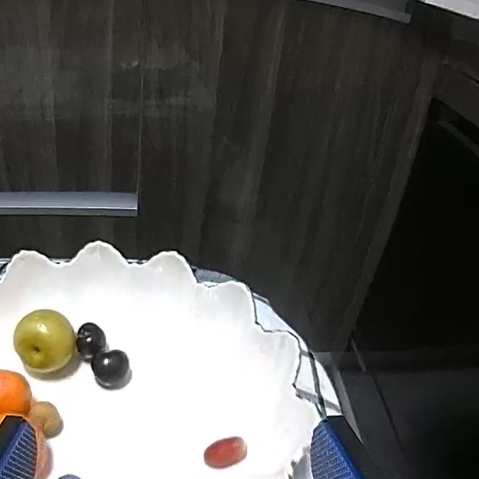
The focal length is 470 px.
The real width of the green fruit at pixel x=42, y=334 is roughly 4.6 cm.
The bowl at pixel x=212, y=376 appears at a camera distance of 35.0 cm.
From the green fruit at pixel x=42, y=334 to the bowl at pixel x=212, y=376 it is 12.9 cm.
